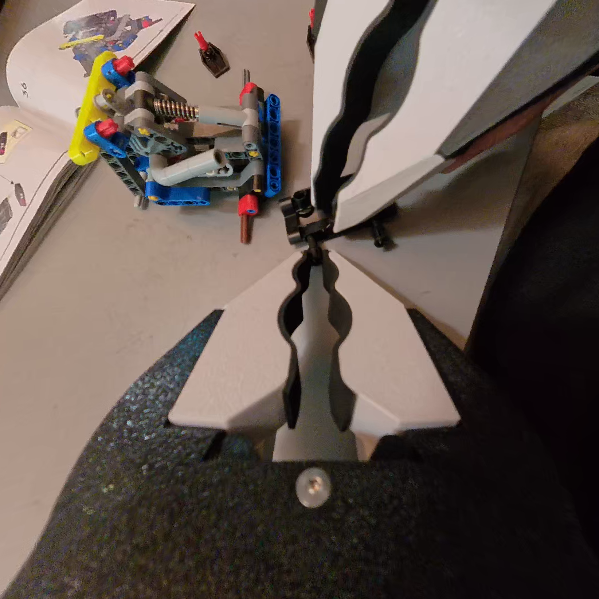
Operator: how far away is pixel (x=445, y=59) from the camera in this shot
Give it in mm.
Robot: 72 mm.
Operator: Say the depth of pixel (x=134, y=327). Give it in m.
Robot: 0.175 m.
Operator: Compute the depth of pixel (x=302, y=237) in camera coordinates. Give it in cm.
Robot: 15.1 cm.
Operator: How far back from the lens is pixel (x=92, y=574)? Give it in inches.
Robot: 1.8 in.
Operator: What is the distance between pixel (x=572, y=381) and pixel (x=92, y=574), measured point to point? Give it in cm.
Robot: 14.6 cm.
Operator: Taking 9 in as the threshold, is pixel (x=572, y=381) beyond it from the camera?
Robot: Nope.
